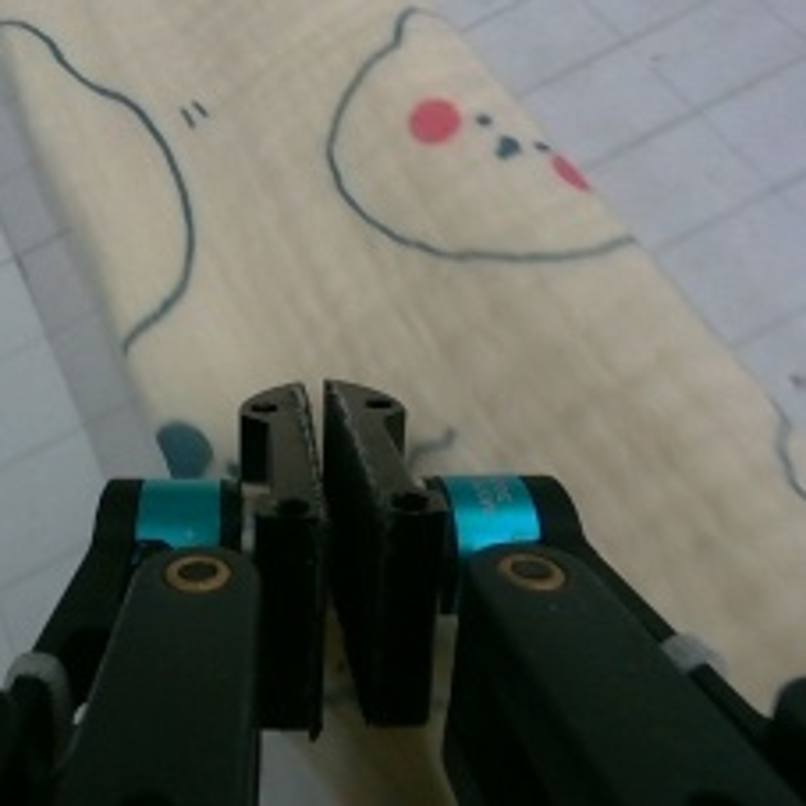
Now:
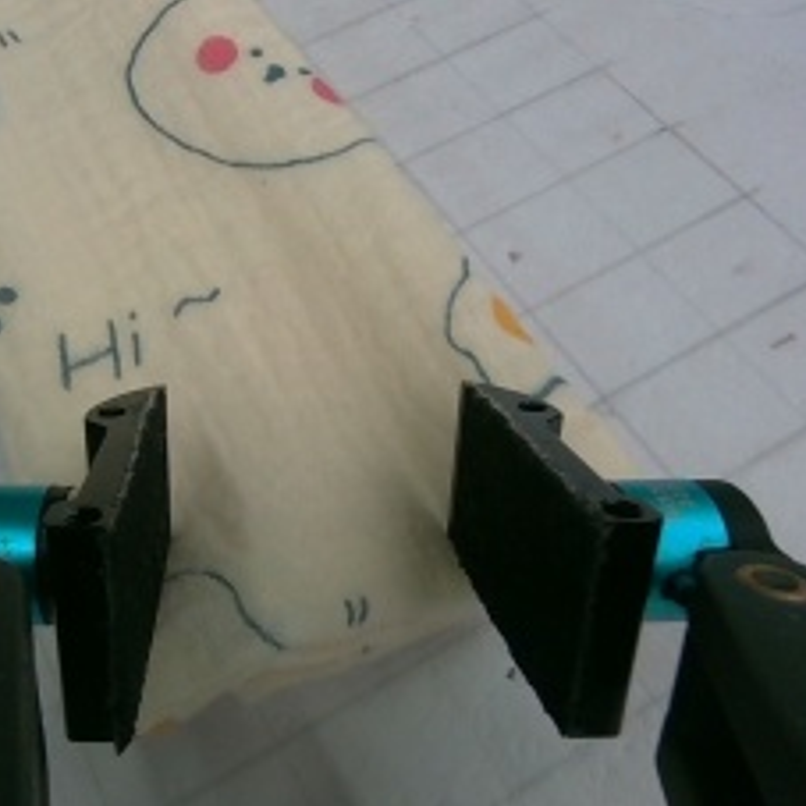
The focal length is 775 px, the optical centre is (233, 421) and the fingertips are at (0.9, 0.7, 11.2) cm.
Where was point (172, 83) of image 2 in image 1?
[380, 155]
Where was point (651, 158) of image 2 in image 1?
out of view
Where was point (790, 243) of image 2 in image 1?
out of view
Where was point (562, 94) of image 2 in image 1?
out of view
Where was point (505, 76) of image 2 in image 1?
[778, 135]
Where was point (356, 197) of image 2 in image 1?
[626, 306]
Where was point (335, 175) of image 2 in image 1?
[592, 278]
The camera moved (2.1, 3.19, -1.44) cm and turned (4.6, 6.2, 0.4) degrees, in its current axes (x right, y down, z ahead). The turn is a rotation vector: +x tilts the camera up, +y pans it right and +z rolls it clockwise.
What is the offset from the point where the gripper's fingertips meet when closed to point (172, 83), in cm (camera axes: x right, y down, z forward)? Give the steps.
Match in image 1: (380, 155)
Lens distortion: small
Without the rotation = (380, 155) rotated by (-4.6, -6.2, -0.4) degrees = (291, 225)
Disparity in y = 225 - 83 = 142 px
Pixels from centre = 225 - 421 = -196 px
Depth = (focal length * move down - pixels from centre * move ahead) / disparity = (775 * 3.19 - (-196) * (-1.44)) / 142 = (2472.25 - 282.24) / 142 = 2190.01 / 142 = 15.4 cm
Right of the camera = (x - centre x) * depth / focal length = (172 - 233) * 15.4 / 775 = -1.2 cm
Down from the camera = (y - centre y) * depth / focal length = (83 - 421) * 15.4 / 775 = -6.7 cm
From the fingertips = (right, down, depth) - fingertips = (-1.2, -6.7, 15.4) - (0.9, 0.7, 11.2) = (-2.1, -7.4, 4.2) cm
Between the fingers? no
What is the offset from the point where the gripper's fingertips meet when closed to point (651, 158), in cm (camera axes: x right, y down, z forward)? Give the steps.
Match in image 1: out of view, so can't triangulate
Depth ~ 14.2 cm
Right of the camera = (x - centre x) * depth / focal length = (651 - 233) * 14.2 / 775 = 7.7 cm
Down from the camera = (y - centre y) * depth / focal length = (158 - 421) * 14.2 / 775 = -4.8 cm
From the fingertips = (right, down, depth) - fingertips = (7.7, -4.8, 14.2) - (0.9, 0.7, 11.2) = (6.8, -5.5, 3.0) cm
Between the fingers? no
